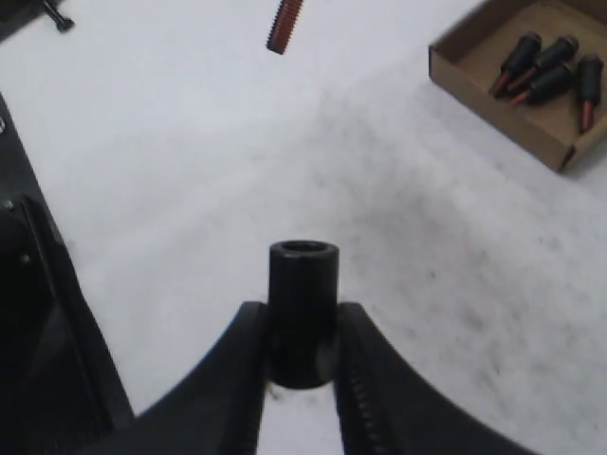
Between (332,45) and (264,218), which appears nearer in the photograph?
(264,218)

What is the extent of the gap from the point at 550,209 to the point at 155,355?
0.340m

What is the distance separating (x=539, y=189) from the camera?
1.234ft

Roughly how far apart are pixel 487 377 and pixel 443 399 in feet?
0.931

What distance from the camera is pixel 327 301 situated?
11.2 cm

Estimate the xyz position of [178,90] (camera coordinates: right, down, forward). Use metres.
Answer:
(-0.140, -0.129, 0.516)

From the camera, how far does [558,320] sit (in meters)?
0.331

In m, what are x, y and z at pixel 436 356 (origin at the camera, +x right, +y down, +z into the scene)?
(0.095, 0.109, 0.338)

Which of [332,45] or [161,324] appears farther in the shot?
[332,45]

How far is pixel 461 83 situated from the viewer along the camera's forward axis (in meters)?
0.403

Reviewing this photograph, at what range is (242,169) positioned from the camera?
451 mm

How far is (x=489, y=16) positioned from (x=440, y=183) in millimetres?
166

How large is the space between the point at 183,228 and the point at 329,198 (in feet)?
0.460

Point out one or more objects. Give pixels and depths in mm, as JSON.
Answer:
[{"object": "black sleeve", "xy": [303, 300], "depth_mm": 110}, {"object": "box", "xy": [454, 58], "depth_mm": 438}]

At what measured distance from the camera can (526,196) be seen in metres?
0.376

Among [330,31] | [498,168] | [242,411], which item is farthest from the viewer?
[330,31]

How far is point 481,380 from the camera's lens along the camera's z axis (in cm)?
32.5

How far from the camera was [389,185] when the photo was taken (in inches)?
16.05
